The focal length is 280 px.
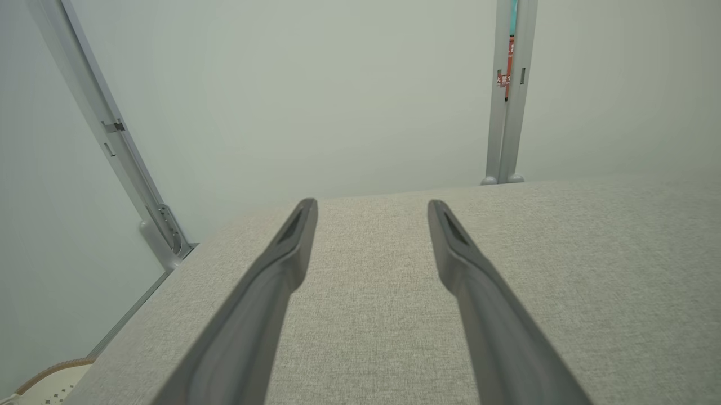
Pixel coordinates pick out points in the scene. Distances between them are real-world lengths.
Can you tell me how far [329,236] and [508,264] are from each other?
0.669 feet

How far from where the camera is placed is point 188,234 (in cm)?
91.0

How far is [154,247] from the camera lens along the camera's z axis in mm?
758

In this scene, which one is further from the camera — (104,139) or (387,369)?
(104,139)

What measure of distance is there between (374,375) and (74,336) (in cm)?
72.4

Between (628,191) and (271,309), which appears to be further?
(628,191)

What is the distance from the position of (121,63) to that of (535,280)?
94.3 centimetres

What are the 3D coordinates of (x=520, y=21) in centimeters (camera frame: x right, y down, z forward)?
(32.9, -35.2, 55.8)

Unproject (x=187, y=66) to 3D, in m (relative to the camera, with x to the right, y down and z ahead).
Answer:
(-0.415, -0.305, 0.654)

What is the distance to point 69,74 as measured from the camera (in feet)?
1.89

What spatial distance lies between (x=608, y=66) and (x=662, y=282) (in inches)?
22.87

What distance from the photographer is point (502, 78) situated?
614mm

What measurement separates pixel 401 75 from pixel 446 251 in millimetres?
618

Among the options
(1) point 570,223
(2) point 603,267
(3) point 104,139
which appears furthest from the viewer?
(3) point 104,139

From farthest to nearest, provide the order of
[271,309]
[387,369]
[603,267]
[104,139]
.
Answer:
[104,139]
[603,267]
[387,369]
[271,309]

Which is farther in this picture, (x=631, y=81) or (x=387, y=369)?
(x=631, y=81)

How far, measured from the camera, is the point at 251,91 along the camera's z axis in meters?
0.67

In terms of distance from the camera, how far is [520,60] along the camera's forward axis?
59.3 centimetres

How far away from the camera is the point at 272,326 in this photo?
0.224 ft

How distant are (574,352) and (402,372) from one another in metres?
0.12

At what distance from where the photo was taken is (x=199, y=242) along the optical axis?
3.014 ft

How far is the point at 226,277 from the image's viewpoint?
32.1 cm

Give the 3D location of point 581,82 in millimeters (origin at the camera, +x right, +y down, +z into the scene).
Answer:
(492, -245, 602)
